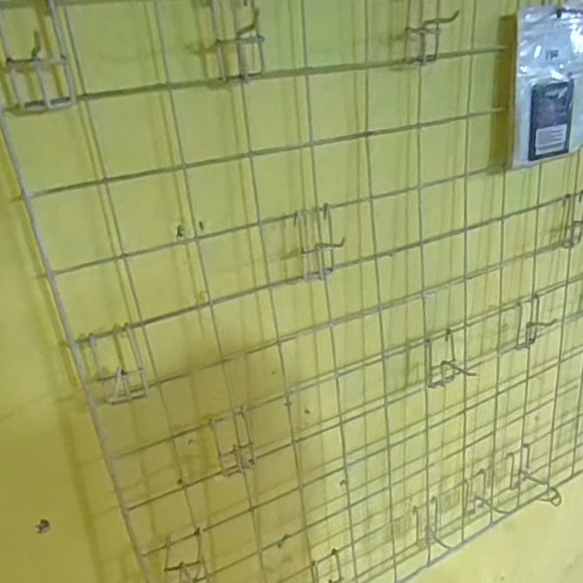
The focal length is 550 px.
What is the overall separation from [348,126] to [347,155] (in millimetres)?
38

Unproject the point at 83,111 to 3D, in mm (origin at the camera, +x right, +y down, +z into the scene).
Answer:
(-141, -122, 382)

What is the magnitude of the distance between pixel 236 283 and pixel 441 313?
24.7 centimetres

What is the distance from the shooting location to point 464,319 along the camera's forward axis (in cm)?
62.0

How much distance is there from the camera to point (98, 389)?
444 millimetres

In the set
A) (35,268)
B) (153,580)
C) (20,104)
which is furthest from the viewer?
(153,580)

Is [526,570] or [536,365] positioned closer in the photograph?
[536,365]

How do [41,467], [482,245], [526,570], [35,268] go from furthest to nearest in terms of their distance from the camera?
[526,570] → [482,245] → [41,467] → [35,268]

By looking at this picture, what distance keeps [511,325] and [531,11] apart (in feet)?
1.139

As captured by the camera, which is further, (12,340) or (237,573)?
(237,573)

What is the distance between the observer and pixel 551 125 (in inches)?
21.31

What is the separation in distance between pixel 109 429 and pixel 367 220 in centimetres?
29.0

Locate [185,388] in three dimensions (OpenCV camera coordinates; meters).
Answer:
(-0.093, 0.085, 0.484)

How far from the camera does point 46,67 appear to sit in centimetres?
37.1

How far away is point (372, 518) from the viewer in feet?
2.265

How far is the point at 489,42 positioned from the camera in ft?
1.690

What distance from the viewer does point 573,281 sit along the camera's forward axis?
69.3cm

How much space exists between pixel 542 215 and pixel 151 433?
47.6cm

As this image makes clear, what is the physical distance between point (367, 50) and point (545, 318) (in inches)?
17.09

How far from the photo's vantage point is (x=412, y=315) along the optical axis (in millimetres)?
582

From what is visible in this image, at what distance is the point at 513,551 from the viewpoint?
96.6 cm

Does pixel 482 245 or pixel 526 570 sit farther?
pixel 526 570

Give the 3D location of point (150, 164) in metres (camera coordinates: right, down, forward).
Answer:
(-0.105, -0.095, 0.418)
